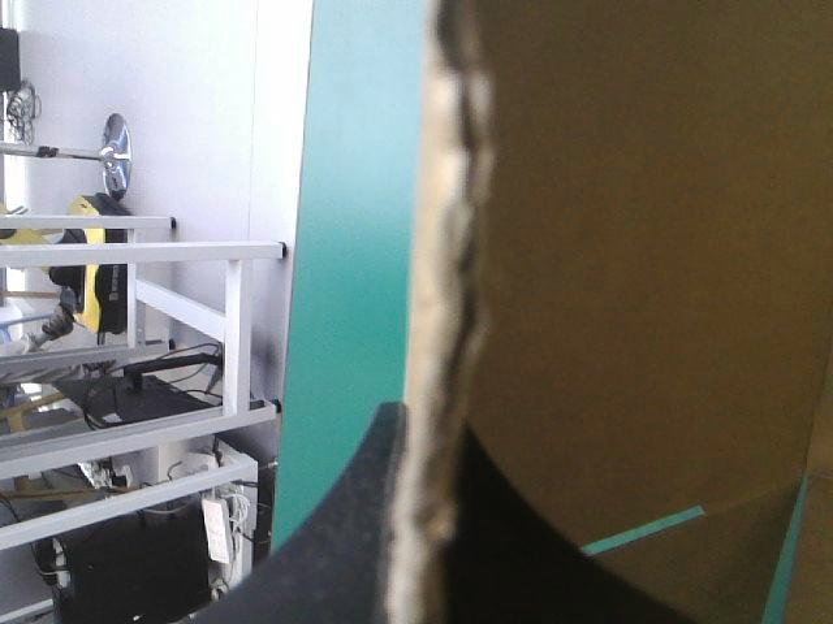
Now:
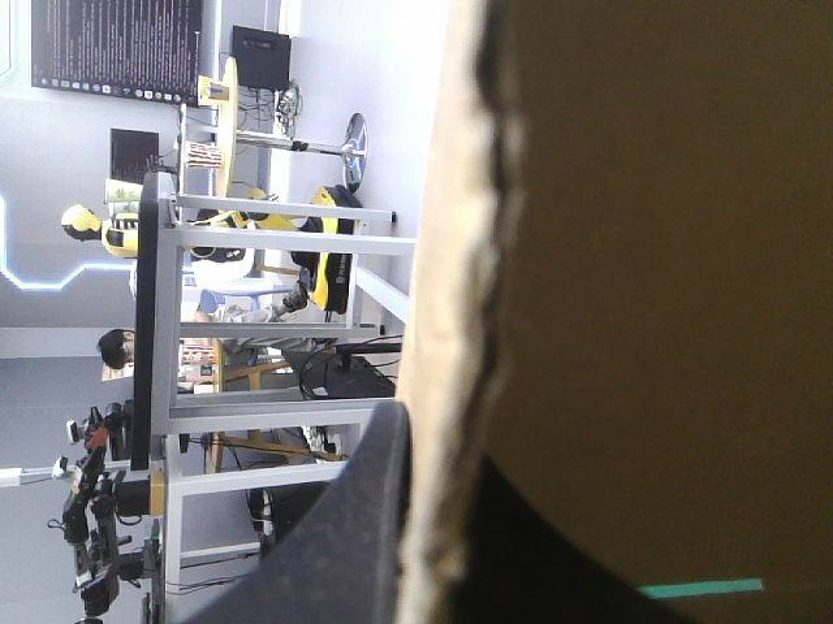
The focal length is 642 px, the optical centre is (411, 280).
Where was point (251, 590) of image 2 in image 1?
on the gripper
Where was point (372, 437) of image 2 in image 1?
on the gripper
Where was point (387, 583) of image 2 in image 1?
on the gripper
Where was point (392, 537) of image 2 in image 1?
on the gripper
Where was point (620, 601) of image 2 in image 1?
on the gripper
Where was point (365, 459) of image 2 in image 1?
on the gripper
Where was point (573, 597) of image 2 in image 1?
on the gripper
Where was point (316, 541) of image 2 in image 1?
on the gripper
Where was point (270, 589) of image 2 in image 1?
on the gripper
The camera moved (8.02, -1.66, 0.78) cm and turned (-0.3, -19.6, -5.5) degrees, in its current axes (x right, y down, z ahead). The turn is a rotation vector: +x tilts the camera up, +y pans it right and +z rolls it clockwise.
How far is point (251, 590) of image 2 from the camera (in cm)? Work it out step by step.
Match in image 1: it moves with the camera, so can't triangulate
Depth ≈ 6.4 cm
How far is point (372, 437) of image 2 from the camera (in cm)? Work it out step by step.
Match in image 1: it moves with the camera, so can't triangulate
Depth ≈ 10.0 cm
